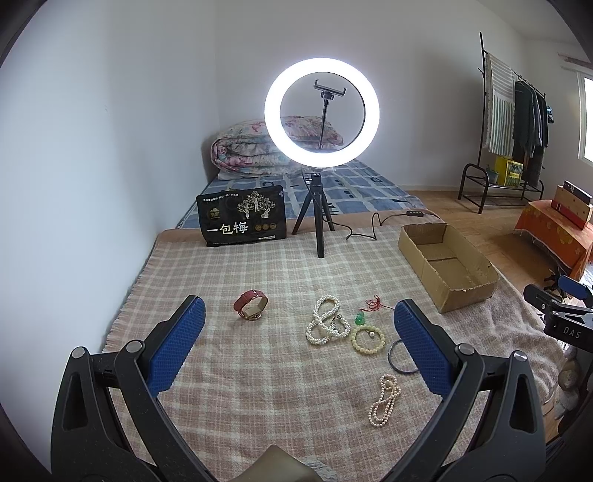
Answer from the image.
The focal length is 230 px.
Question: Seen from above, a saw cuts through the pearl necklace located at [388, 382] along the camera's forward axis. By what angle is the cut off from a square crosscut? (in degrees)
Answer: ~63°.

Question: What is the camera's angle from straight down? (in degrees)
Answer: ~59°.

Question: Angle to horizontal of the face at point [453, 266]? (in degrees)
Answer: ~2°.

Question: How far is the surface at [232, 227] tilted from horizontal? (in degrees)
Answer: ~75°.

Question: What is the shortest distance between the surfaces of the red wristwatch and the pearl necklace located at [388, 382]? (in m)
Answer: ~0.24 m.

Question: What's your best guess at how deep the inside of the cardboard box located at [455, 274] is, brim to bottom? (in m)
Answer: ~0.06 m.

